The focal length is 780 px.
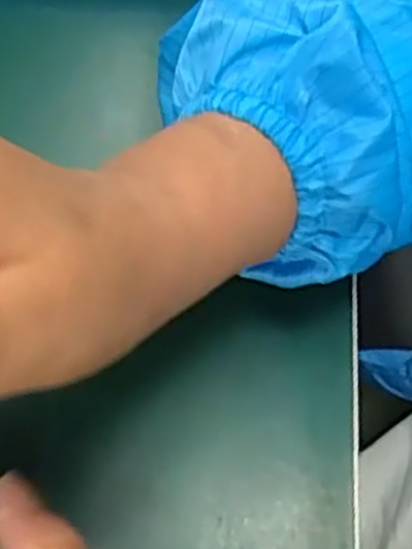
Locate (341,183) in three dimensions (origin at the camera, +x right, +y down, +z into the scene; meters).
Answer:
(0.041, -0.028, 0.242)

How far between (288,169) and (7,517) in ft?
0.425

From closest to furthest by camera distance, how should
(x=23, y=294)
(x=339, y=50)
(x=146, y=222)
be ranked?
(x=23, y=294) → (x=146, y=222) → (x=339, y=50)

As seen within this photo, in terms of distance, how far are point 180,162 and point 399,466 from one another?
0.241m

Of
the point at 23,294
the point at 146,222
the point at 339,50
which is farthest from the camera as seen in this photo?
the point at 339,50

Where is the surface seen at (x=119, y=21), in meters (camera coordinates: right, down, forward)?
(-0.044, -0.127, 0.383)

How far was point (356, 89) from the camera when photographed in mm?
239

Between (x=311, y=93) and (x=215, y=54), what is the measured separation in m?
0.041

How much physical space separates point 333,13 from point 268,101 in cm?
3.4

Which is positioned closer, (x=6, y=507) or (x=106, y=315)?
(x=106, y=315)

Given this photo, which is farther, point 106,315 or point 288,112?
point 288,112

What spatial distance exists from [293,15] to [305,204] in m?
0.064

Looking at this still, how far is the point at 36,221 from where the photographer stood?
6.49 inches

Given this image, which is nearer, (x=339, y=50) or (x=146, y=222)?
(x=146, y=222)

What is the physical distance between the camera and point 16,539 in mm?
195

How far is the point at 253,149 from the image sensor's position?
0.239 meters

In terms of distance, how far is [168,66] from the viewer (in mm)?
314

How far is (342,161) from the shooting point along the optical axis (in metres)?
0.240

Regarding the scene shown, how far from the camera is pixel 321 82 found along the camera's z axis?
24.0cm

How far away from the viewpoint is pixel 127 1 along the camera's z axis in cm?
38.6

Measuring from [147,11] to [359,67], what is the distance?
0.592 feet

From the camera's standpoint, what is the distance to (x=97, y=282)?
175 mm

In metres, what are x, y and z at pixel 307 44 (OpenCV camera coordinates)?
(0.031, -0.072, 0.247)
